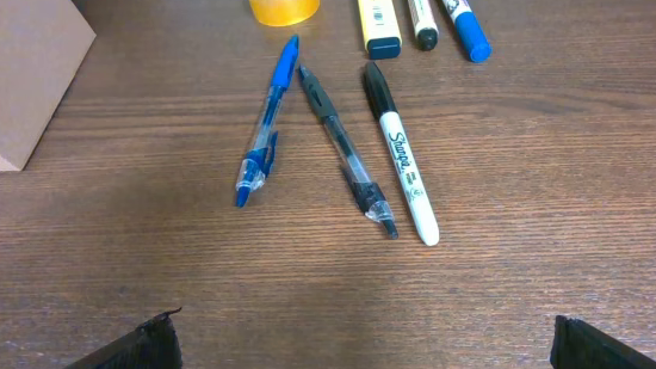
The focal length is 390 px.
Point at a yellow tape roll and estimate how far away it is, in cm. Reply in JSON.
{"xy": [284, 1], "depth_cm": 29.0}
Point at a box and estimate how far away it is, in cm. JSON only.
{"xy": [43, 35], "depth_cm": 25.5}
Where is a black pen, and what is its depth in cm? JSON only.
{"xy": [369, 196], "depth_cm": 21.1}
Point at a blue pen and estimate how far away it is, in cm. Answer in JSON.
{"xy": [260, 157], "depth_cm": 22.6}
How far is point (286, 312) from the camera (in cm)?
18.7
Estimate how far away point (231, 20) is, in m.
0.309
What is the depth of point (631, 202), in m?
0.210
